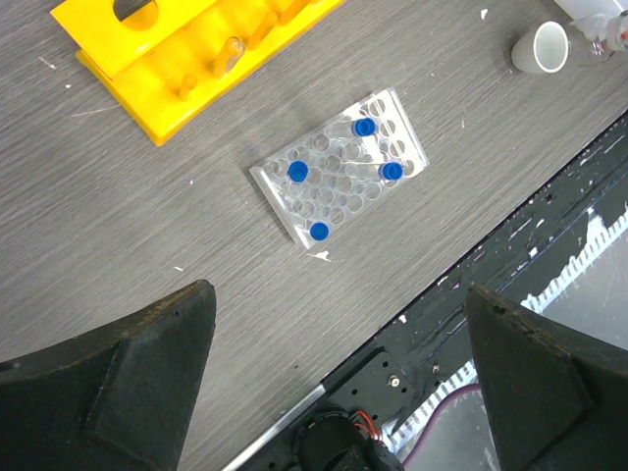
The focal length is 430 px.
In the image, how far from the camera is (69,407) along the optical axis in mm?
74

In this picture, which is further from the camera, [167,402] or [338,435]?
[338,435]

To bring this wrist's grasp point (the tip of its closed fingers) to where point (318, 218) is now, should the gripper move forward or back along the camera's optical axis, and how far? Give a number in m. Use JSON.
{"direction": "forward", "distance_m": 0.192}

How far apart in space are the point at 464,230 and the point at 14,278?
1.272 ft

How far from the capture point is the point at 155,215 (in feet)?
1.097

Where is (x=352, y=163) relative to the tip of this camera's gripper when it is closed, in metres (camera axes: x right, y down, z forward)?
(0.023, -0.078, 0.198)

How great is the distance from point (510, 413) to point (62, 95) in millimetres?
330

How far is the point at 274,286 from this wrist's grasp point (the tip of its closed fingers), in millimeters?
231

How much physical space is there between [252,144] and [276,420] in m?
0.251

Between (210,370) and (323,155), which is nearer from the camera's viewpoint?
(323,155)

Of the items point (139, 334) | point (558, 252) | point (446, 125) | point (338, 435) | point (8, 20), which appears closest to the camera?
point (139, 334)

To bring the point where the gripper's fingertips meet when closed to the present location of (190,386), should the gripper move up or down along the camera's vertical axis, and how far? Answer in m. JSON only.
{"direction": "down", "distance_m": 0.026}

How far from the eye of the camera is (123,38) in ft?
0.752

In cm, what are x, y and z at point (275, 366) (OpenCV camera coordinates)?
(-3.4, 11.9, 38.7)

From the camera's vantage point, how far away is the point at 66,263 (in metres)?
0.321

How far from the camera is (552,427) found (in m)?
0.083

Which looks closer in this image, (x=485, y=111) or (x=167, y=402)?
(x=167, y=402)

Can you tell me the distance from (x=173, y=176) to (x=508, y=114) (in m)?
0.332

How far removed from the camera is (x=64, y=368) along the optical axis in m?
0.076

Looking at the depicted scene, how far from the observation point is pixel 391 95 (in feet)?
1.132

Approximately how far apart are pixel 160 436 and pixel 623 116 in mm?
589

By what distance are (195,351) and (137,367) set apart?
36mm

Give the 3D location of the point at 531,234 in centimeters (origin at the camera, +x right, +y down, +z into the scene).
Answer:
(24.5, -0.2, 46.0)

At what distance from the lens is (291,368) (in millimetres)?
394

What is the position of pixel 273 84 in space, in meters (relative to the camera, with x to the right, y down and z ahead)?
(-0.032, -0.122, 0.346)

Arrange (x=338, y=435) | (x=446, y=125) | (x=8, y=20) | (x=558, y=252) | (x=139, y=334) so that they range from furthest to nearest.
1. (x=558, y=252)
2. (x=446, y=125)
3. (x=338, y=435)
4. (x=8, y=20)
5. (x=139, y=334)

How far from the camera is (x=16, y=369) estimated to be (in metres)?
0.076
